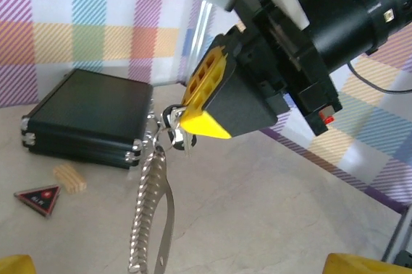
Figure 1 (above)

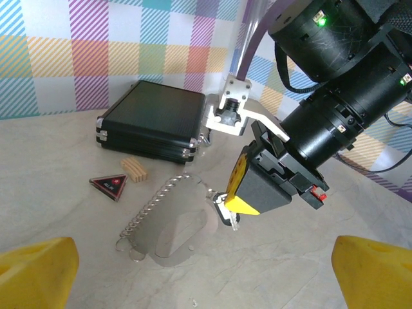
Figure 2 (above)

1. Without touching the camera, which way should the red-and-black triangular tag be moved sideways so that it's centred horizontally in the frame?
Right
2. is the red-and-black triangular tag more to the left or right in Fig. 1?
Left
